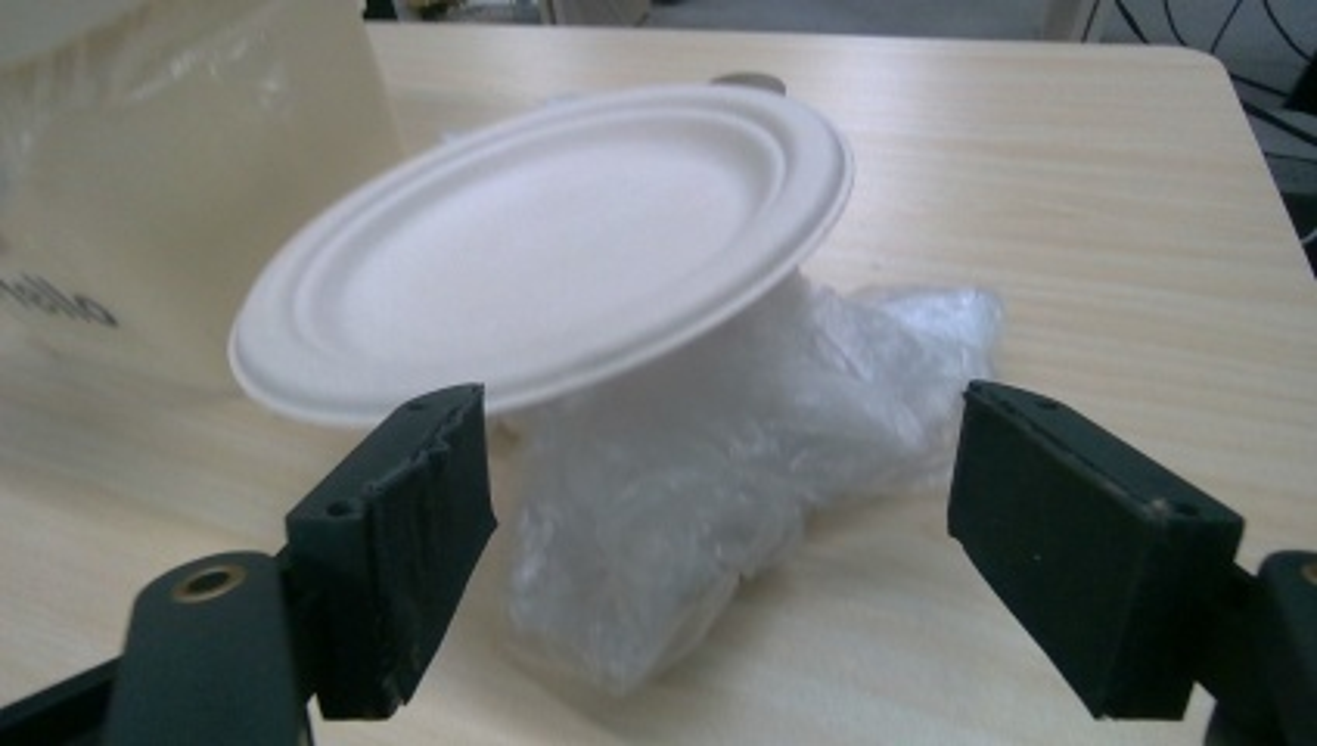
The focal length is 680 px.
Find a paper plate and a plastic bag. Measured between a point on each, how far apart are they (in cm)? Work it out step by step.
Paper plate: pixel (554, 247), depth ≈ 20.9 cm
Plastic bag: pixel (793, 414), depth ≈ 19.6 cm
Offset across the image ≈ 8.8 cm
Depth offset = 20.9 - 19.6 = 1.3 cm
Total distance = √(offset across the image² + depth offset²) = √(8.8² + 1.3²) = 8.9 cm
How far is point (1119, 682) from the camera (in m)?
0.068
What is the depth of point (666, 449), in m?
0.189
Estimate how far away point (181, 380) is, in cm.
26.6
